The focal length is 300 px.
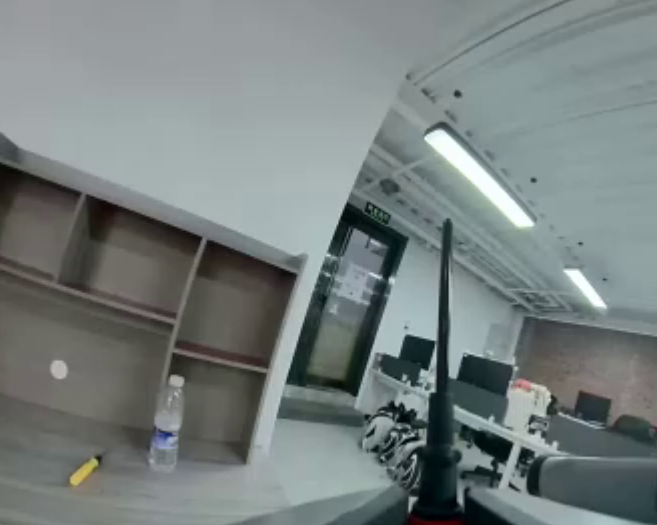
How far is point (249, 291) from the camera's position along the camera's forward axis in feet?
2.98

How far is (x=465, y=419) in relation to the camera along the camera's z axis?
2.19 metres

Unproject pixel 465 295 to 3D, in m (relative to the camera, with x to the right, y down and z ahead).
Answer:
(2.119, 0.457, 4.390)

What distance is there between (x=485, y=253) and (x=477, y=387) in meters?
2.13

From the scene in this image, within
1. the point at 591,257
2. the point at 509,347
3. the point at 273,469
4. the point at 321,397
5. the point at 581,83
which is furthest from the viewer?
the point at 509,347

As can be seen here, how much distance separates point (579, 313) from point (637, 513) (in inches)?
216.62

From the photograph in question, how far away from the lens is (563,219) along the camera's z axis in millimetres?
2432

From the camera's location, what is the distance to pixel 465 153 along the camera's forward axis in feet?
5.94

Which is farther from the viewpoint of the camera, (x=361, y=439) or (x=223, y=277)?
(x=361, y=439)

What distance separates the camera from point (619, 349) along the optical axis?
117.56 inches

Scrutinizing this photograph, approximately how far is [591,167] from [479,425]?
7.605ft

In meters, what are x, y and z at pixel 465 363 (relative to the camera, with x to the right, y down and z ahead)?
(1.300, 0.957, 2.581)

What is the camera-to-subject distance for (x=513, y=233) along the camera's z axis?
10.163 feet

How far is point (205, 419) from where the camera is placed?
829 millimetres

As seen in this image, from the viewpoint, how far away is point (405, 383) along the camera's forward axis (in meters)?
3.17

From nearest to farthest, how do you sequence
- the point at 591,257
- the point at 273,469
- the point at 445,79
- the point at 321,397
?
the point at 273,469 → the point at 445,79 → the point at 591,257 → the point at 321,397

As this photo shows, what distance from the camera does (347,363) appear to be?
3865 millimetres

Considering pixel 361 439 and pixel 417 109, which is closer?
pixel 417 109

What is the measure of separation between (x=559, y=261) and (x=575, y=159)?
1514mm

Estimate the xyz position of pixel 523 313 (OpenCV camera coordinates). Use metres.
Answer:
(3.382, 0.771, 4.490)

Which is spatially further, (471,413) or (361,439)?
(361,439)

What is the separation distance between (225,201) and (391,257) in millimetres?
3433

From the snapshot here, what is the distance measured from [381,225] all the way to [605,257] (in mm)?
2820
